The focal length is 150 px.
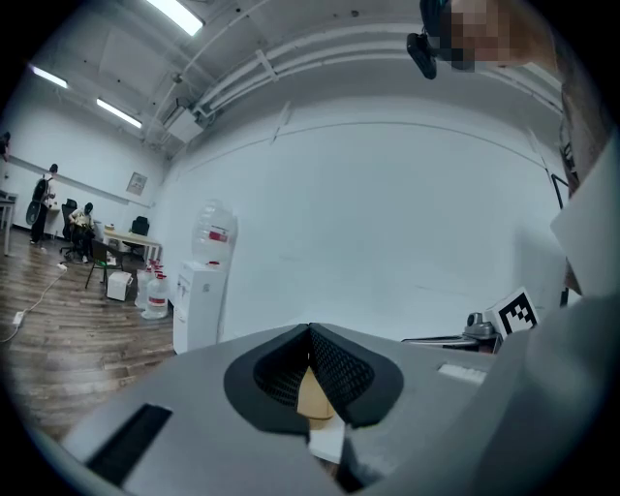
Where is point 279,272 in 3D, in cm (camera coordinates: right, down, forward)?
(-18.2, 16.6, 92.3)

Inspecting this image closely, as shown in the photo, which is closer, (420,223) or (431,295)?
(431,295)

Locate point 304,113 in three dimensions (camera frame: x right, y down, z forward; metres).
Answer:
(-0.032, -1.354, 1.181)

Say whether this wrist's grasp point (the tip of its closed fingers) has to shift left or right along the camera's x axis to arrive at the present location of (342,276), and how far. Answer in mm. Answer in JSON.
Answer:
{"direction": "right", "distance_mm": 178}

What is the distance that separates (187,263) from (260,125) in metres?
1.711

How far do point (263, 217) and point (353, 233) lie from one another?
2.196 ft

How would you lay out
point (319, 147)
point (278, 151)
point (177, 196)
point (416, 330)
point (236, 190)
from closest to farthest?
point (416, 330)
point (319, 147)
point (278, 151)
point (236, 190)
point (177, 196)

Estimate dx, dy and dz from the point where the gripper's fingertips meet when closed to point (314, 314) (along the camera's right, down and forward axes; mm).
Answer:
(29, 329, 675)

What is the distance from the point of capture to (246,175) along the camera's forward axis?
4.154 feet

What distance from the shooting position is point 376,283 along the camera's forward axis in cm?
69.4

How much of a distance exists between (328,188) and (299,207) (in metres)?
0.228

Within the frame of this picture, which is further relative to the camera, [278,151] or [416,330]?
[278,151]

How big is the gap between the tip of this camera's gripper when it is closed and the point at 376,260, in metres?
0.697

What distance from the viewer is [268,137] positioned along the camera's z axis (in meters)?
1.270

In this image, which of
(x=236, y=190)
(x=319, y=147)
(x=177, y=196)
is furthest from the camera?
(x=177, y=196)

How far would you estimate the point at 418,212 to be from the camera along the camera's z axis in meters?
0.662

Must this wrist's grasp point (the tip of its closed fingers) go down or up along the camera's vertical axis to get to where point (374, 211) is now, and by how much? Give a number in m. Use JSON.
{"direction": "up", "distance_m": 0.250}

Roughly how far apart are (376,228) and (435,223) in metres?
0.324

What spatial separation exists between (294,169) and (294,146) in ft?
0.848

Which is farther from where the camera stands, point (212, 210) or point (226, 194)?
point (226, 194)

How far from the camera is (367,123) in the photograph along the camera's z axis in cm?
87.4

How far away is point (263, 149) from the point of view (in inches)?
49.51

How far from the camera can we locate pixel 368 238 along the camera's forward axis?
74.8 cm

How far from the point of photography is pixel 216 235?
101.3cm

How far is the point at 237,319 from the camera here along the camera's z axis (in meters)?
0.994

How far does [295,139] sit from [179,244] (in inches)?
76.74

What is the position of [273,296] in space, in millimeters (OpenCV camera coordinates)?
(-221, 325, 907)
